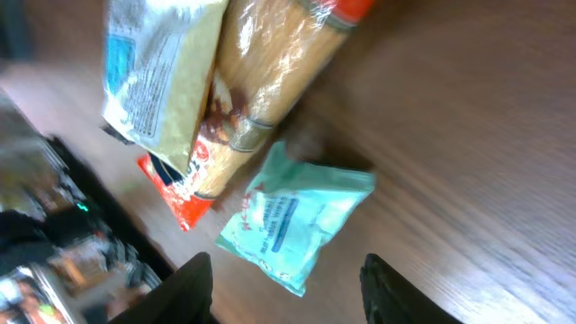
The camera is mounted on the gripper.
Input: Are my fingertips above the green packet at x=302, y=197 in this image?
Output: No.
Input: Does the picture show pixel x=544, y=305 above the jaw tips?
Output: No.
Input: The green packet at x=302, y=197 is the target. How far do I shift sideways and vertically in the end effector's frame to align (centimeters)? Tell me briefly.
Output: Shift 1.0 cm to the right and 2.2 cm down.
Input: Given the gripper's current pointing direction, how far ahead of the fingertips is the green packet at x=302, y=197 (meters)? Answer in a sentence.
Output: Moving straight along its axis, the tool tip reaches the level of the green packet at x=302, y=197 after 0.080 m.
